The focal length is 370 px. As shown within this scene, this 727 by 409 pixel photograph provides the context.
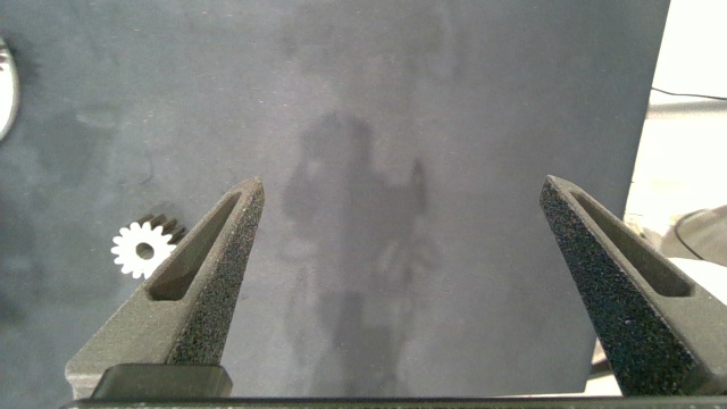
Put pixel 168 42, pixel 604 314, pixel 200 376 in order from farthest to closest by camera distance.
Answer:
1. pixel 168 42
2. pixel 604 314
3. pixel 200 376

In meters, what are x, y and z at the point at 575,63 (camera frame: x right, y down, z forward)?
(0.188, -0.129, 0.334)

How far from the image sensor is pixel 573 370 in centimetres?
40.9

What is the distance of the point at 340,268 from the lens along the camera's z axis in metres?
0.354

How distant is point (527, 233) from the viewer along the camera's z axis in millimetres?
366

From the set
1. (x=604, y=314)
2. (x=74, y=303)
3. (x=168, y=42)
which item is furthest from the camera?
(x=74, y=303)

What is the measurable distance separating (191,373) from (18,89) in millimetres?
358

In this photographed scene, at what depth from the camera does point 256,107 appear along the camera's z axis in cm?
31.4

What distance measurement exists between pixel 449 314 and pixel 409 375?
0.262 feet

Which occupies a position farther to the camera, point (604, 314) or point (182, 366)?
point (604, 314)

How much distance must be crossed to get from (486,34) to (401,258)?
0.709 feet

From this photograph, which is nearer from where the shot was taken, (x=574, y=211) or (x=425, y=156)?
(x=574, y=211)

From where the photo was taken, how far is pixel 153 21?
292 millimetres

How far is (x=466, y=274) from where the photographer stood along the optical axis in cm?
36.9

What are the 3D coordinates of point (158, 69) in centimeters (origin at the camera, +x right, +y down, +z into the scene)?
(-17.2, -11.1, 30.0)

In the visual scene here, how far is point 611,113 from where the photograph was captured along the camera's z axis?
1.138 feet

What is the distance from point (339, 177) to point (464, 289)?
169 mm

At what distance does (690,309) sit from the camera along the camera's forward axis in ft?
0.243

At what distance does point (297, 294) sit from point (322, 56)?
219 mm

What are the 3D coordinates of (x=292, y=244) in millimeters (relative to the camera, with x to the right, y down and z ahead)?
(-71, 37, 344)

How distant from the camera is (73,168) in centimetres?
31.0

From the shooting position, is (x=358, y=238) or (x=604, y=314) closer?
(x=604, y=314)

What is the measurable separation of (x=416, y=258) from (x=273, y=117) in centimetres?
18.6
